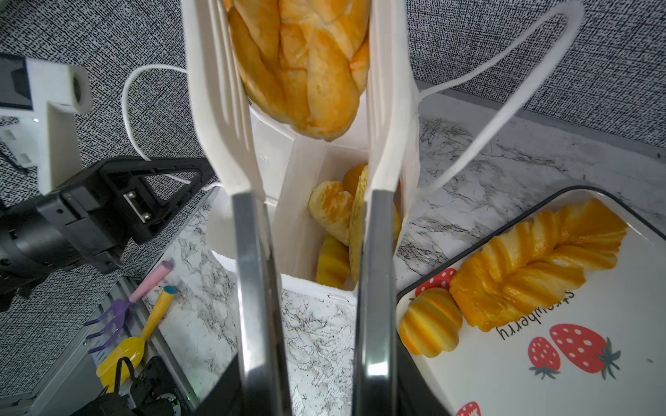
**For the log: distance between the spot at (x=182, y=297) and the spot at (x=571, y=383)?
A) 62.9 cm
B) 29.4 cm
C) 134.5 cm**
A

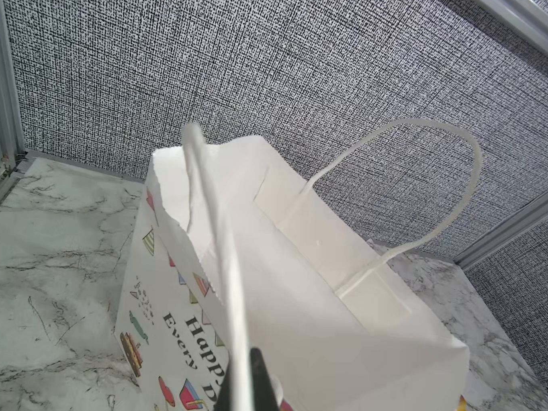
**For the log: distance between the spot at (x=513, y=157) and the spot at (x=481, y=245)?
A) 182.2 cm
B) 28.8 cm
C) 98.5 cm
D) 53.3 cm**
B

